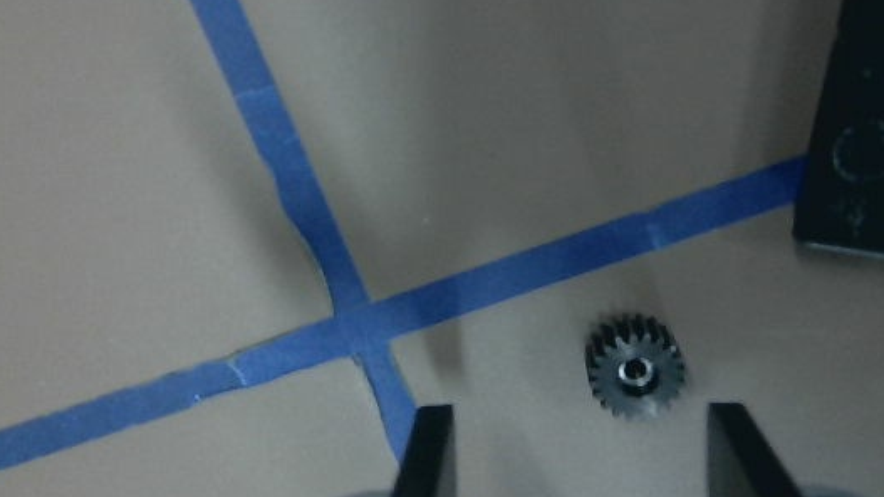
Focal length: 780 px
Distance from the claw tips to the bearing gear @ <636, 370> is estimated at 2 centimeters.
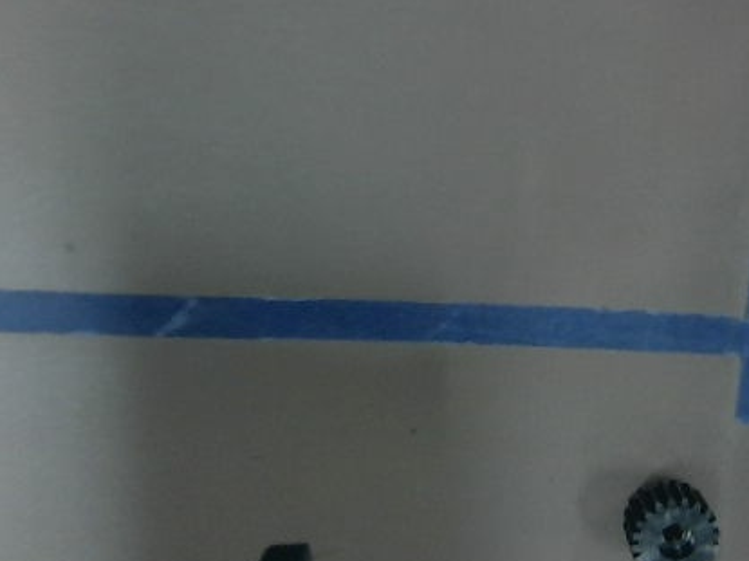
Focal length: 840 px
Distance from the claw tips to the bearing gear @ <672, 525> is estimated at 5 centimeters.
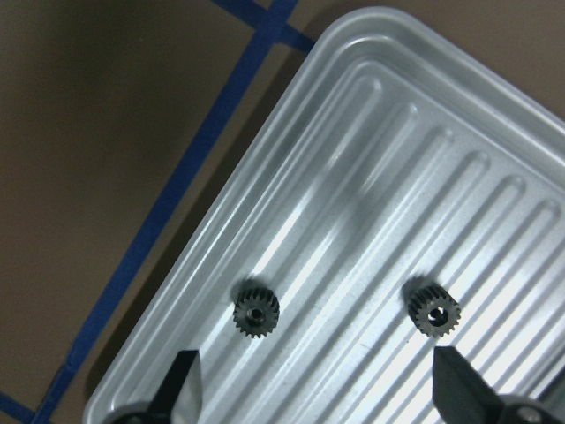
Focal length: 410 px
Distance from the claw tips to the bearing gear @ <256, 313> is estimated at 5 centimeters.
